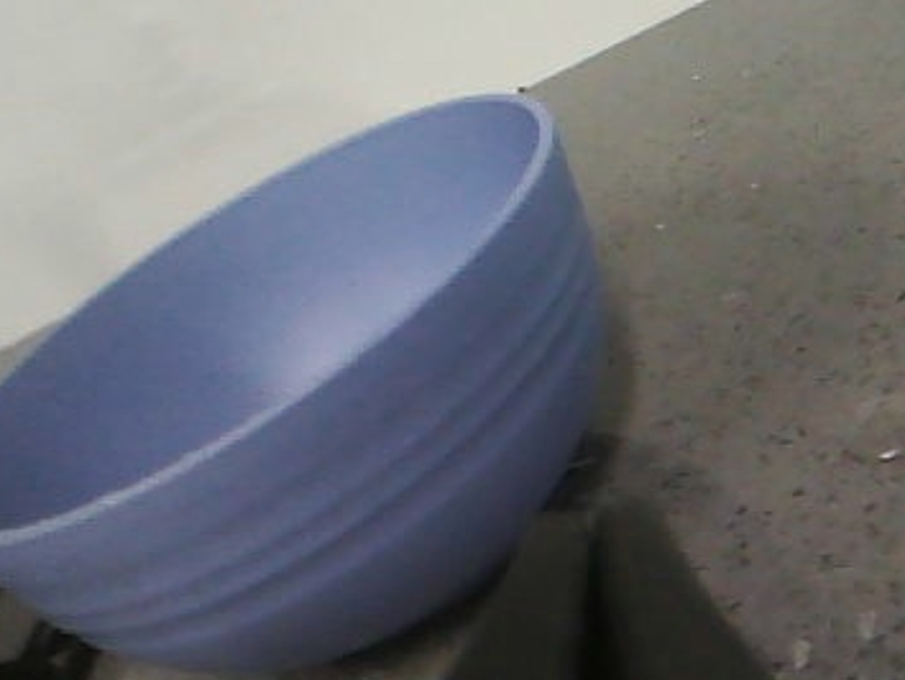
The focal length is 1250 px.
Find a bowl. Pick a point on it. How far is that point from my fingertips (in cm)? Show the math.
Where the fingertips would meet: at (605, 599), depth: about 11.7 cm
Bowl: at (285, 425), depth: about 19.9 cm
Ahead = object depth - fingertip depth = 19.9 - 11.7 = 8.2 cm
Right of the fingertips: about -5.0 cm
Down from the fingertips: about -0.6 cm
Distance = sqrt(ahead^2 + right^2 + down^2) = sqrt(8.2^2 + (-5.0)^2 + (-0.6)^2) = 9.6 cm
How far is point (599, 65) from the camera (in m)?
0.539
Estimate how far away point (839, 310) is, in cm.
28.6
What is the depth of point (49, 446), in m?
0.290
